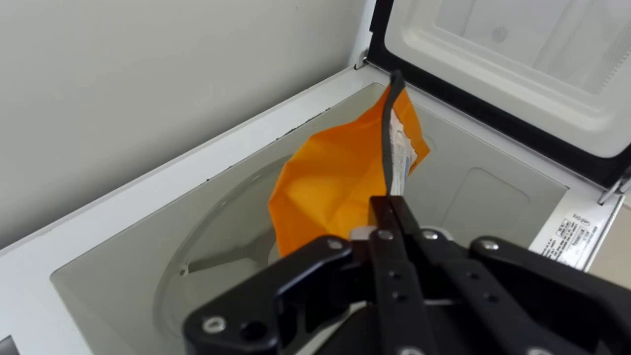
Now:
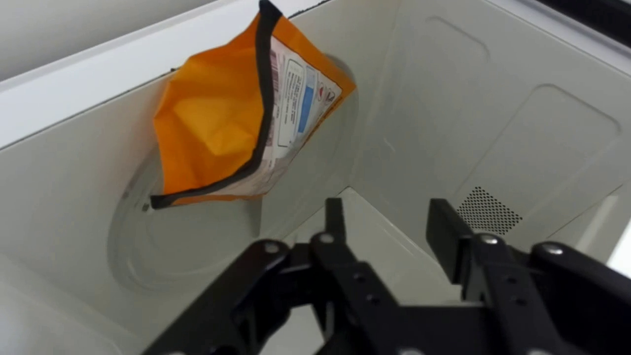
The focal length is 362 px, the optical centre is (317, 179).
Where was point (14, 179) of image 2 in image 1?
[107, 260]
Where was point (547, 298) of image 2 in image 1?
on the gripper
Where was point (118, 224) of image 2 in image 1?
[164, 286]
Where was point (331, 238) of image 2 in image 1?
on the gripper
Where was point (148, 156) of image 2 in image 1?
[188, 236]
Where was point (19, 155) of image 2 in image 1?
[113, 244]
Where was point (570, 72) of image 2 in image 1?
[490, 160]
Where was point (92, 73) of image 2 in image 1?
[156, 186]
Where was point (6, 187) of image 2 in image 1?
[102, 265]
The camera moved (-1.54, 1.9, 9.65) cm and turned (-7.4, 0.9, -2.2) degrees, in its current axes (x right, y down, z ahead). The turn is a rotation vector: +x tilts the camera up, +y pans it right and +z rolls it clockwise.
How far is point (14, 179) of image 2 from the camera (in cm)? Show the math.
Same point in image 1: (107, 260)
Lens distortion: small
Without the rotation = (107, 260) rotated by (7.4, -0.9, 2.2) degrees = (101, 204)
Parallax in x = 101 - 14 = 87 px
Pixels from centre = 101 - 317 = -216 px
Depth = (focal length * move right - pixels from centre * move ahead) / parallax = (362 * (-1.54) - (-216) * 9.65) / 87 = (-557.48 - (-2084.4)) / 87 = 1526.92 / 87 = 17.6 cm
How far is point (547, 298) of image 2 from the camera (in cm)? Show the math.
Same point in image 1: it moves with the camera, so can't triangulate
Estimated depth ≈ 11.6 cm
